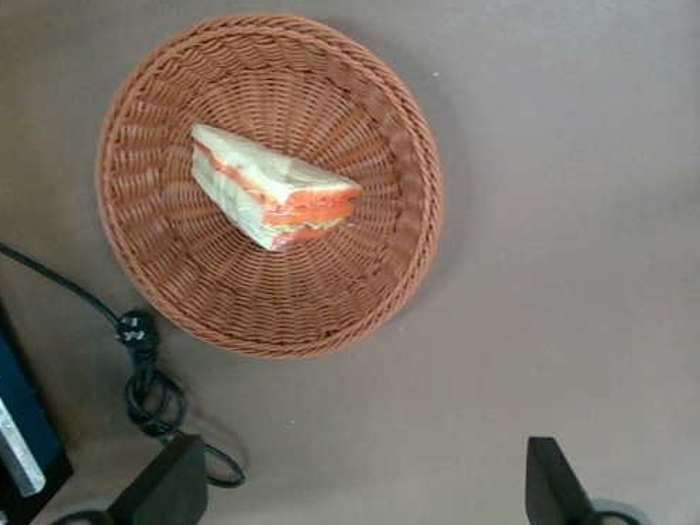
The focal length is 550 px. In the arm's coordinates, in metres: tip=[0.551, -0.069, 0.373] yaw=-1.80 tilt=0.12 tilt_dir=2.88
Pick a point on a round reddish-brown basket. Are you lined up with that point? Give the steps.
Round reddish-brown basket: pixel (407, 249)
Spot straight below the gripper: (396, 219)
Error right in the picture ≈ 0.011 m
Error up in the picture ≈ -0.023 m
Picture right, in the arm's axes = (cos(yaw), sin(yaw)) = (cos(-1.80), sin(-1.80)) = (-0.227, -0.974)
Picture up, in the arm's axes = (-sin(yaw), cos(yaw)) = (0.974, -0.227)
Move = error right · picture right + error up · picture up = 0.011 · (-0.227, -0.974) + (-0.023) · (0.974, -0.227) = (-0.025, -0.005) m
Goal = tip + move = (0.551, -0.069) + (-0.025, -0.005) = (0.526, -0.074) m
Distance to move = √((-0.025)² + (-0.005)²) = 0.025 m
Lined up (within 0.02 m)? 0.025 ≥ 0.02, so no
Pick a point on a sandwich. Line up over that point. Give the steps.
Sandwich: pixel (273, 186)
Spot straight below the gripper: (396, 219)
Error right in the picture ≈ -0.085 m
Error up in the picture ≈ 0.045 m
Picture right, in the arm's axes = (cos(yaw), sin(yaw)) = (cos(-1.80), sin(-1.80)) = (-0.227, -0.974)
Picture up, in the arm's axes = (-sin(yaw), cos(yaw)) = (0.974, -0.227)
Move = error right · picture right + error up · picture up = -0.085 · (-0.227, -0.974) + 0.045 · (0.974, -0.227) = (0.063, 0.073) m
Goal = tip + move = (0.551, -0.069) + (0.063, 0.073) = (0.614, 0.004) m
Distance to move = √(0.063² + 0.073²) = 0.096 m
Lined up before the move (within 0.02 m)? 0.096 ≥ 0.02, so no
